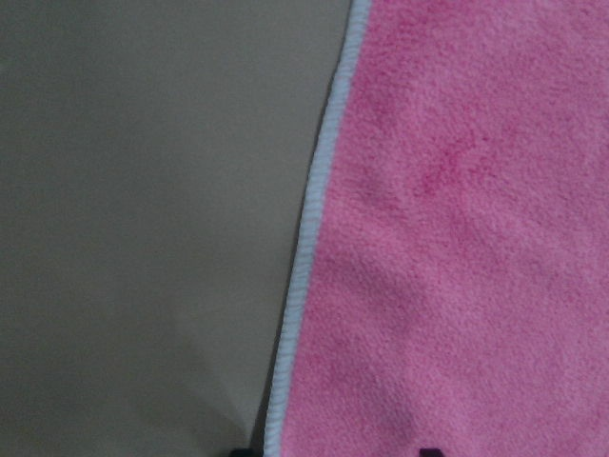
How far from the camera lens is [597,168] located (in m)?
0.166

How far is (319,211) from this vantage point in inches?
5.86

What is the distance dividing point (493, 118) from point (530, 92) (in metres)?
0.017

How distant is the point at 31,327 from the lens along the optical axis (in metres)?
0.138

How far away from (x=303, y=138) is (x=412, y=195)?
0.043 meters

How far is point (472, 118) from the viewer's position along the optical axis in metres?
0.155

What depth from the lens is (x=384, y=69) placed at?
0.148m

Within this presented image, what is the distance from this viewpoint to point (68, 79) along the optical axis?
13.4cm

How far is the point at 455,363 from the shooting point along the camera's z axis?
0.533ft

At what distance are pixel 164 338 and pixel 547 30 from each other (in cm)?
17.2

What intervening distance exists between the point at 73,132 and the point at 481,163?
0.136 meters

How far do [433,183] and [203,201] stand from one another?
7.9 cm

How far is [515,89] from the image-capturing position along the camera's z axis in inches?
6.18

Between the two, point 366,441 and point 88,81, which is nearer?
point 88,81

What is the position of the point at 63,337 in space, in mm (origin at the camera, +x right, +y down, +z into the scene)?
(-77, 34, 140)

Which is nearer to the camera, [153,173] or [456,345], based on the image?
[153,173]

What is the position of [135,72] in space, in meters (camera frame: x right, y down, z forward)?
(-0.053, -0.049, 0.137)

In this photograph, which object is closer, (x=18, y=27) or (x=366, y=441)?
(x=18, y=27)

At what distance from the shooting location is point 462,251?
158 millimetres

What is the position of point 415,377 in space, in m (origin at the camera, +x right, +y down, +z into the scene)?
(0.040, 0.053, 0.159)

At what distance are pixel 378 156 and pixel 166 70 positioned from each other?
7.4cm
